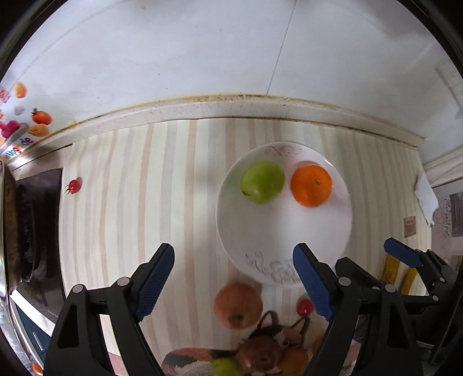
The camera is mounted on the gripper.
Splitting the picture with one vertical line so the orange at (x=310, y=185) and the raised ledge at (x=231, y=108) land on different sides, which side gets the orange at (x=310, y=185): left or right? Format: JSON

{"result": "right"}

To swap the orange at (x=310, y=185) and the reddish apple at (x=238, y=305), which way should someone at the camera slide the orange at (x=310, y=185), left or right? Format: JSON

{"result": "left"}

If the photo is rotated 90 degrees clockwise, which ends up farther left: the orange at (x=310, y=185) or the raised ledge at (x=231, y=108)? Format: JSON

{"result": "the orange"}

